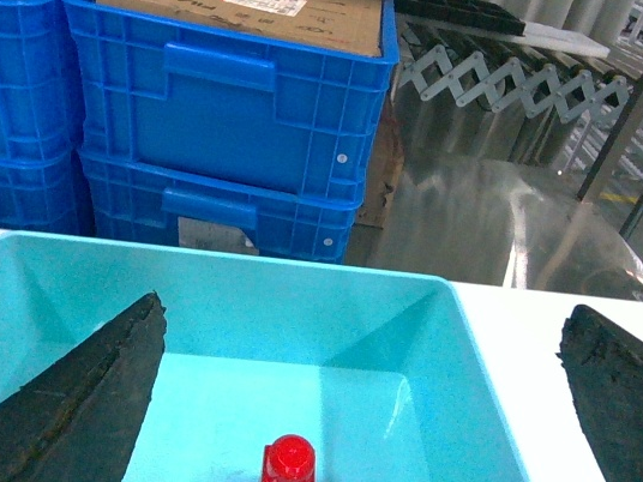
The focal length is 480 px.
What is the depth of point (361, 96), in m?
0.45
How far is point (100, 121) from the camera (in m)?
0.49
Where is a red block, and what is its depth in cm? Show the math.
Location: (287, 462)
Opposite edges: (263, 458), (316, 458)
Size in the image = 316 - 263 = 53 px
Actual size ~ 3.0 cm
Distance = focal length * actual size / size in the image = 480 * 3.0 / 53 = 27.2 cm
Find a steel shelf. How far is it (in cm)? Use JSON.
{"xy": [637, 110], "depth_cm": 117.1}
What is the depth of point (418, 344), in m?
0.36
